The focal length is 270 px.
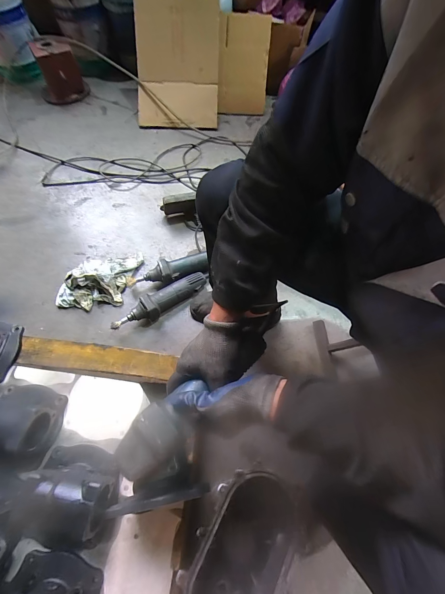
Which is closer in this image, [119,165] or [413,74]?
[413,74]

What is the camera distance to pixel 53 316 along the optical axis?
77.7 centimetres

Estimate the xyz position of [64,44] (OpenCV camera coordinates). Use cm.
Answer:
(-67.7, -108.0, 115.5)

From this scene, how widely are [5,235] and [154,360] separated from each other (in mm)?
732

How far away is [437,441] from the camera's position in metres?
0.231

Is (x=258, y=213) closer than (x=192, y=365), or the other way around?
(x=258, y=213)

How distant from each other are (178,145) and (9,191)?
0.677m

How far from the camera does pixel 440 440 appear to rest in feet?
0.755

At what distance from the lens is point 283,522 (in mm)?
567

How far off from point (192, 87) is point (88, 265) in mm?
976

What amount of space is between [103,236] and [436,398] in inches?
37.92

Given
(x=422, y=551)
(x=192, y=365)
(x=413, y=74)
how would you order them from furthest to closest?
(x=192, y=365), (x=422, y=551), (x=413, y=74)

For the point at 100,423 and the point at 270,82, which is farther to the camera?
the point at 270,82

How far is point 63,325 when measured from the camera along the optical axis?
30.42 inches

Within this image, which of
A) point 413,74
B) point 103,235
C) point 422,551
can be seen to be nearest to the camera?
point 413,74

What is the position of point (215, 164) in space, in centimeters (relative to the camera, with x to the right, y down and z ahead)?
(-2.8, -54.9, 111.7)

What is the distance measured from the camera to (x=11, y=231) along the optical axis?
921 millimetres

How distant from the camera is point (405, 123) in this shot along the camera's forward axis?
0.668 feet

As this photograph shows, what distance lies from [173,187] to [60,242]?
45.2 cm

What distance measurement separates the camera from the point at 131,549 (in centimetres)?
46.8

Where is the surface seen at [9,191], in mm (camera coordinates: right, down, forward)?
(-800, -397, 1014)

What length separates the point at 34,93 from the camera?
131.7 centimetres

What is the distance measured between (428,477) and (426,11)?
0.338m
